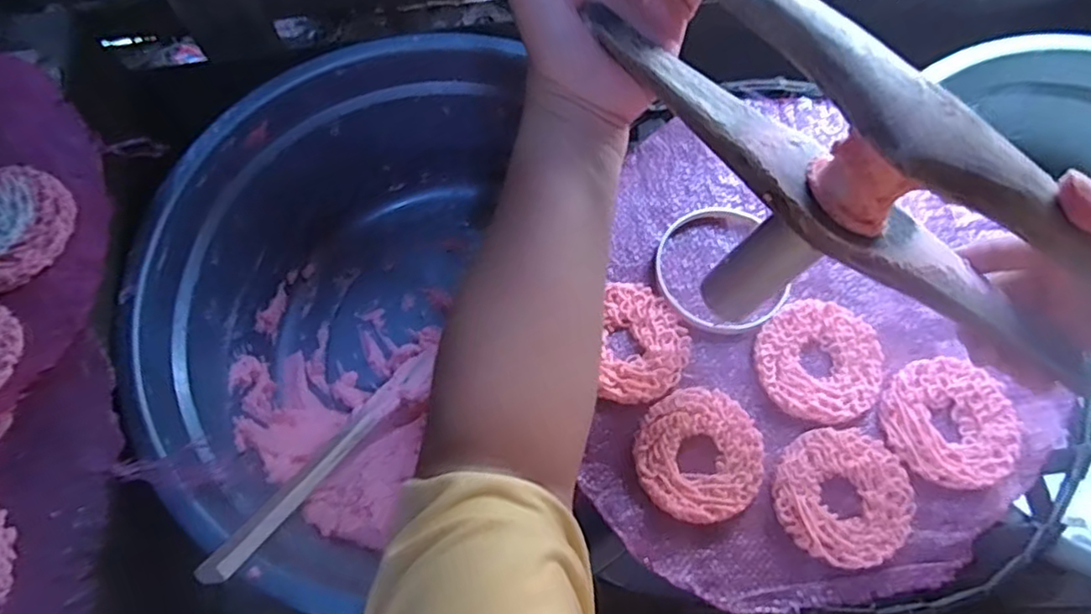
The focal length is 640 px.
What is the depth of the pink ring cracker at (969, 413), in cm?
39.7
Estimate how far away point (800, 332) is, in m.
0.406
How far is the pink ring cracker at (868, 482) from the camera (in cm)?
38.1
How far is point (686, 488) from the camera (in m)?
0.385
